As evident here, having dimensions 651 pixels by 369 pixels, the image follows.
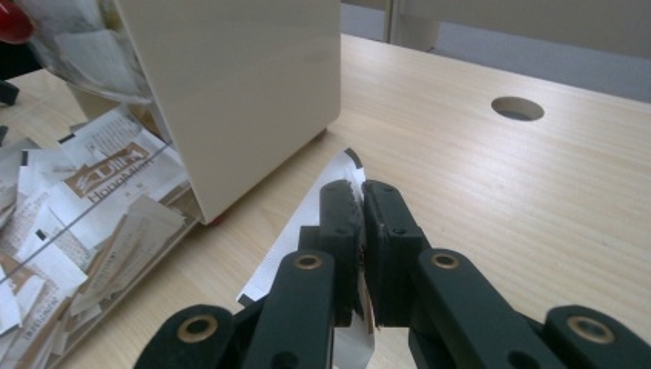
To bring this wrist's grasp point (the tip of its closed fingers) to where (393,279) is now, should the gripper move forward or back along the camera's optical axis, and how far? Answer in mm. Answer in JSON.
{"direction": "back", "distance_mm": 37}

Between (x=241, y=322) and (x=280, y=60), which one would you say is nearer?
(x=241, y=322)

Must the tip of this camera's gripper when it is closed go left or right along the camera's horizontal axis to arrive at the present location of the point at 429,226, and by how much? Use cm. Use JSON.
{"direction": "right", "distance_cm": 6.3}

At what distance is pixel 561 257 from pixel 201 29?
9.63 inches

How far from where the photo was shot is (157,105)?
157 millimetres

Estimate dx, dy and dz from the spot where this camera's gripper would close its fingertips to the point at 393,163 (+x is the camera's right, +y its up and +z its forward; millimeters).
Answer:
(49, 24, 168)

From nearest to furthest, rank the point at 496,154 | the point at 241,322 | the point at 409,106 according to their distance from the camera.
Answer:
1. the point at 241,322
2. the point at 496,154
3. the point at 409,106

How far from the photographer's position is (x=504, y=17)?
1.212 meters

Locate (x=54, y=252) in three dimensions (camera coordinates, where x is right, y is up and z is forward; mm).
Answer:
(-137, -35, 167)

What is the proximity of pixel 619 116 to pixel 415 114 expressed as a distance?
19.6 cm

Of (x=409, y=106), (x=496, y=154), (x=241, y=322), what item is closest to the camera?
(x=241, y=322)

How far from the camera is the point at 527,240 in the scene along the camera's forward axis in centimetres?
21.9

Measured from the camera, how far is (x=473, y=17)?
1272 mm

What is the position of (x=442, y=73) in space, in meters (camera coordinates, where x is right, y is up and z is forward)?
(0.142, 0.134, 0.401)

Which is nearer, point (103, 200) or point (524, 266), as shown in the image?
point (103, 200)

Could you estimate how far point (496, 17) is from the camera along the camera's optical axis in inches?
48.26

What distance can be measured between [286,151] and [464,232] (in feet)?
0.457

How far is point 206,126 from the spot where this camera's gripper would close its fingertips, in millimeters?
108

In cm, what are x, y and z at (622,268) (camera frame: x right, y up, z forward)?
(18.1, -5.1, 20.2)

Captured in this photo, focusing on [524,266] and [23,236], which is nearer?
[23,236]

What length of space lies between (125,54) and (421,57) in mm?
378

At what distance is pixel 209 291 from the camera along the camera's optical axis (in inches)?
7.83

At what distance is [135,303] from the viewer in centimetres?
19.4

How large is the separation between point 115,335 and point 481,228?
23.2 cm

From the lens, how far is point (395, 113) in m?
0.338

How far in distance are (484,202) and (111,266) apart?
0.788 feet

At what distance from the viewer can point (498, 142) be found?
298 millimetres
